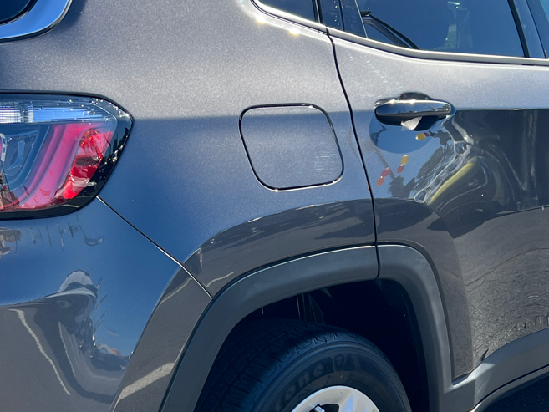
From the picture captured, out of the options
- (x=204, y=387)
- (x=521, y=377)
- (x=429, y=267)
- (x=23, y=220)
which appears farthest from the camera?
(x=521, y=377)

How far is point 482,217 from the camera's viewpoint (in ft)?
8.38

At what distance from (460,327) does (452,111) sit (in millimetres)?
558

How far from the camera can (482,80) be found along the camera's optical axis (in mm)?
2639

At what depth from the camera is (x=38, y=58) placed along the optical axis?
1.72m

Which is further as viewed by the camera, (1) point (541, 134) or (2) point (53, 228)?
(1) point (541, 134)

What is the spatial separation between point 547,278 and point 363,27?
3.28 feet

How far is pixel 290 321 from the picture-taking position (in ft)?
7.17

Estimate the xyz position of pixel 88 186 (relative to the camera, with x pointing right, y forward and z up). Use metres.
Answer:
(-0.33, 1.70, 0.03)

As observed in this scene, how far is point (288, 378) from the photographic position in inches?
79.2

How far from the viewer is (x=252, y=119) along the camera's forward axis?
1.98 metres

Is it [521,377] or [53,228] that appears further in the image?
[521,377]

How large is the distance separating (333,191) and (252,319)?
349mm

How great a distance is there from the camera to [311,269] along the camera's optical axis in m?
2.07

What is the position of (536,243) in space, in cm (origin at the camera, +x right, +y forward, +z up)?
(74, 279, -11)

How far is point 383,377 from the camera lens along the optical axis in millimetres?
2274

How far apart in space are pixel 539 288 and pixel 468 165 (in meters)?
0.56

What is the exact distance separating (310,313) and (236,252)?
561 millimetres

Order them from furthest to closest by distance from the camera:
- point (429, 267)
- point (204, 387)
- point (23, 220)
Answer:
point (429, 267) → point (204, 387) → point (23, 220)

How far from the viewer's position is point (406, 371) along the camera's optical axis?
2512mm

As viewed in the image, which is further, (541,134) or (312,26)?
(541,134)

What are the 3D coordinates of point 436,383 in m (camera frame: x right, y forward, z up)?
(0.41, 2.46, -0.46)

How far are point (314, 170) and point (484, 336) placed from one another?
0.86m
